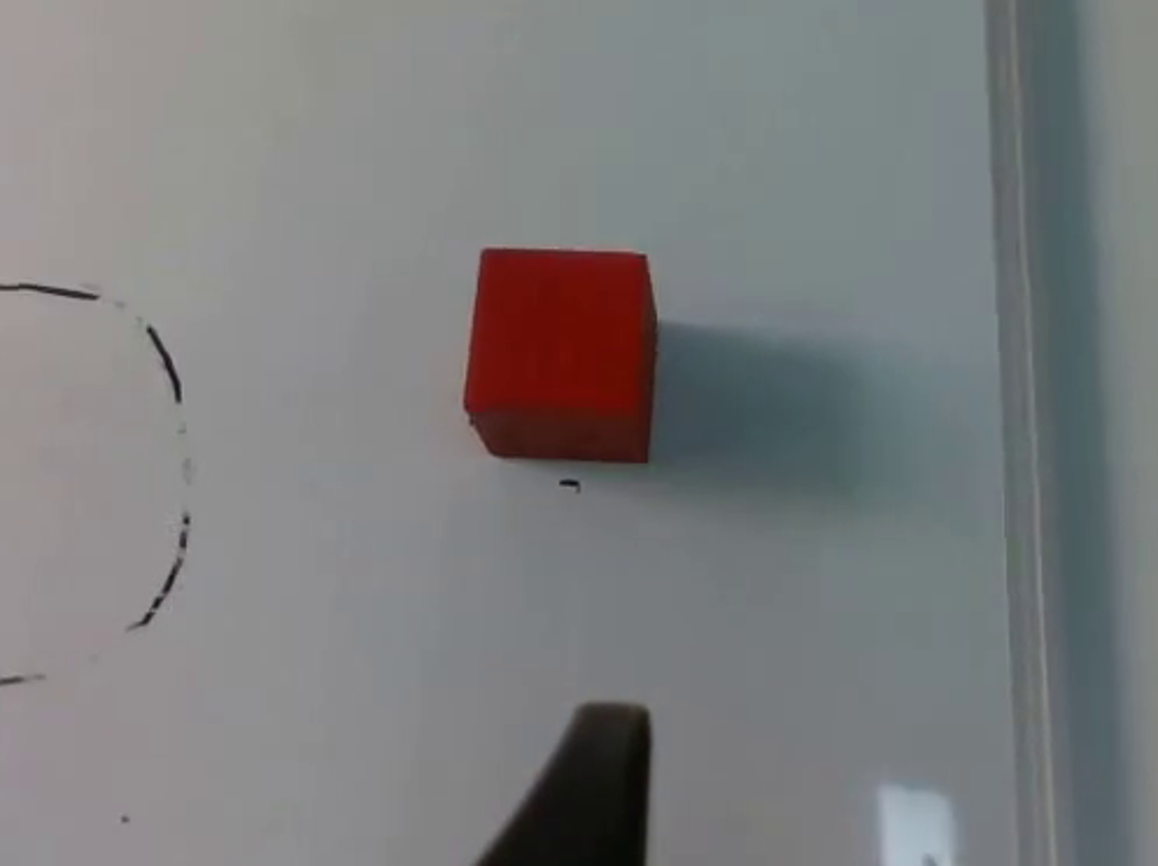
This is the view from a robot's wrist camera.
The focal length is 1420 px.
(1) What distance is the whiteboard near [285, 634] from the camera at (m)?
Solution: Somewhere near 0.426 metres.
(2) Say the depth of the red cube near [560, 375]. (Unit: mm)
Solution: Depth: 394 millimetres.
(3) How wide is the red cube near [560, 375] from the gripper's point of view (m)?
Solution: Approximately 0.051 metres.
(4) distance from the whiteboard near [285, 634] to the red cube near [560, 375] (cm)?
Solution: Close to 11.9 centimetres.
